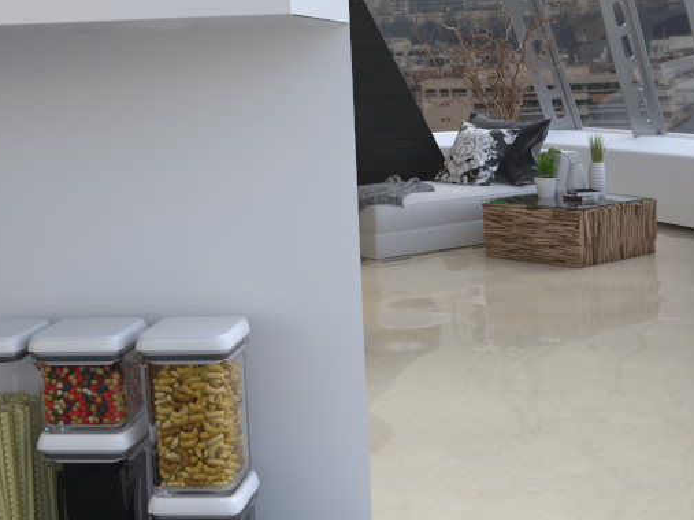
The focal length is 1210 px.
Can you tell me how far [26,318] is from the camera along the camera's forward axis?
1.62m

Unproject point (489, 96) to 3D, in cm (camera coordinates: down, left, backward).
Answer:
(-162, -141, -1198)

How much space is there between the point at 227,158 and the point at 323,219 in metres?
0.14

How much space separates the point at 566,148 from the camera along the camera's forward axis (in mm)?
11359

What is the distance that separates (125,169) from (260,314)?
0.82 feet

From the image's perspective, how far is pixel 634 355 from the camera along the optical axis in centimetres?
590

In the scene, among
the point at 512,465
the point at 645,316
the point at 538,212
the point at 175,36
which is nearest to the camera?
the point at 175,36

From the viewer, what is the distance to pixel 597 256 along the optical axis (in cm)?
843

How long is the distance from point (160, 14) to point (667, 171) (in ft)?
30.2

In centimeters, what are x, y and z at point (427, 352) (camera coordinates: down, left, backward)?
(47, -41, -617)

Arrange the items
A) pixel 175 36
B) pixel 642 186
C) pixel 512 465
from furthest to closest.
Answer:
pixel 642 186 → pixel 512 465 → pixel 175 36

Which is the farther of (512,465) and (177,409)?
(512,465)

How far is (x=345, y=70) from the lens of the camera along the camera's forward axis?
1.49 m

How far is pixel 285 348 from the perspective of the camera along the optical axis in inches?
61.7

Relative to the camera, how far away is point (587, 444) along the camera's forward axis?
15.1ft

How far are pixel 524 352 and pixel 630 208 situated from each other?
2.92 metres

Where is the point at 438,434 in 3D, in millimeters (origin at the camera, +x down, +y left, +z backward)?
(694, -366, -4815)

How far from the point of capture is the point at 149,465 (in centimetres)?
154

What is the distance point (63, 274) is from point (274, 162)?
0.32 metres

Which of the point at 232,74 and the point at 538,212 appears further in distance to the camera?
the point at 538,212

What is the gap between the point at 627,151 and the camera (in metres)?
10.4

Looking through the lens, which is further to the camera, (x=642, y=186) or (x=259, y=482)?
(x=642, y=186)

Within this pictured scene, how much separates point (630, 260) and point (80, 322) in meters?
7.44
